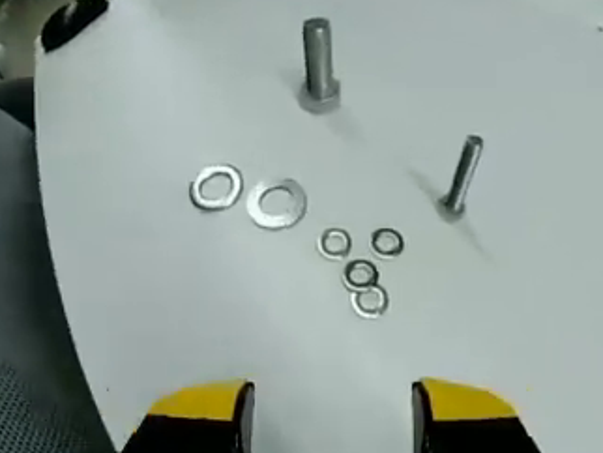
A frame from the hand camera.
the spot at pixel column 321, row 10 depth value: 36.2 centimeters
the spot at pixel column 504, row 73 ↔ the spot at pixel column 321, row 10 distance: 19.3 centimeters
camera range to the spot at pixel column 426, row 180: 23.8 centimeters
